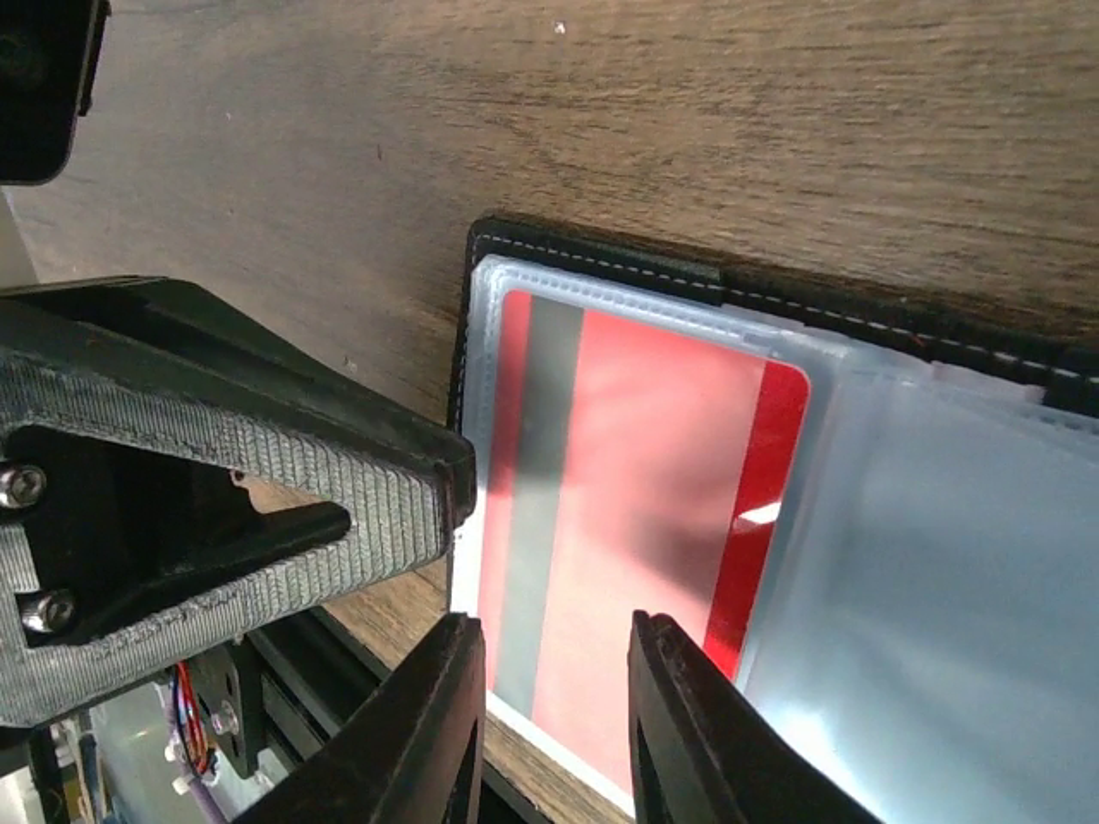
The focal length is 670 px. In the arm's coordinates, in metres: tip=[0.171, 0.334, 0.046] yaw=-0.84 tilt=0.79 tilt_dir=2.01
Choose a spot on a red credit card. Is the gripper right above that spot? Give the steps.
Red credit card: pixel (643, 455)
Going straight down, the gripper lands at: (647, 600)
Gap right in the picture ≈ -0.002 m
Gap up in the picture ≈ 0.025 m
Picture right, in the arm's axes = (cos(yaw), sin(yaw)) = (cos(-0.84), sin(-0.84)) = (0.667, -0.745)
Picture up, in the arm's axes = (-sin(yaw), cos(yaw)) = (0.745, 0.667)
Move = gap right · picture right + gap up · picture up = -0.002 · (0.667, -0.745) + 0.025 · (0.745, 0.667) = (0.017, 0.018) m
Goal = tip + move = (0.171, 0.334) + (0.017, 0.018) = (0.188, 0.352) m
Length of the move = √(0.017² + 0.018²) = 0.025 m
Lined up (within 0.02 m)? 0.025 ≥ 0.02, so no
